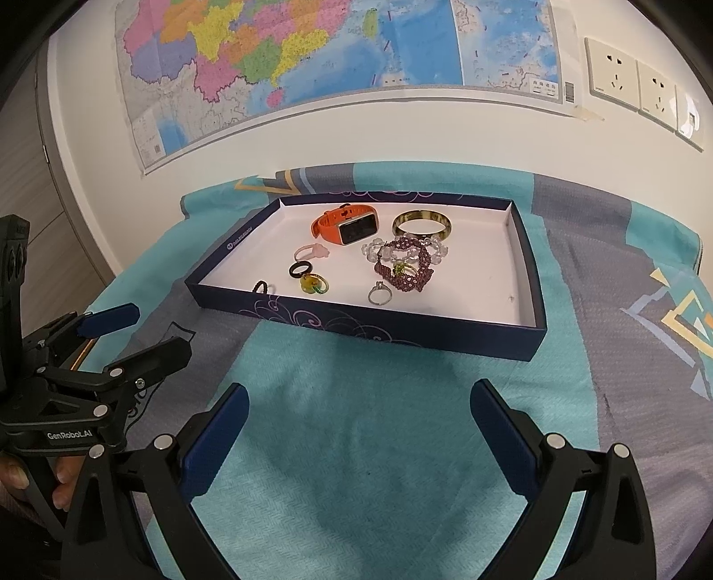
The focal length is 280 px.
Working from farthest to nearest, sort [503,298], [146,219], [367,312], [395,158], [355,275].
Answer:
[146,219], [395,158], [355,275], [503,298], [367,312]

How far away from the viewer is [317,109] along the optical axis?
0.323 metres

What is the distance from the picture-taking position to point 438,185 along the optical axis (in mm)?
329

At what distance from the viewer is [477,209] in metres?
0.266

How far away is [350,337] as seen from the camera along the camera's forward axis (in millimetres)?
189

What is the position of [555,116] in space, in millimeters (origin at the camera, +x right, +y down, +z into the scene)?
(252, -244, 212)

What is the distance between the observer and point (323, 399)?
0.519ft

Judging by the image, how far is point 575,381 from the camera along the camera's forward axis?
0.423 ft

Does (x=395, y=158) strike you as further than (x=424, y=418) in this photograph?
Yes

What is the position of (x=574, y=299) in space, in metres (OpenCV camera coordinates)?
(0.180, -0.008, 0.175)

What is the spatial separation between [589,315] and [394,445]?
180 mm

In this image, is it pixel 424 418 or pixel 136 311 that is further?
pixel 136 311

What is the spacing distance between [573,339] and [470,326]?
93 mm

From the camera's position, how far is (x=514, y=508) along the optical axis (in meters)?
0.090

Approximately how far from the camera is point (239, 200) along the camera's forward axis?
45.6 centimetres

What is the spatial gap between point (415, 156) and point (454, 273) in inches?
8.47

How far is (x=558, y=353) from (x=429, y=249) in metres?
0.139
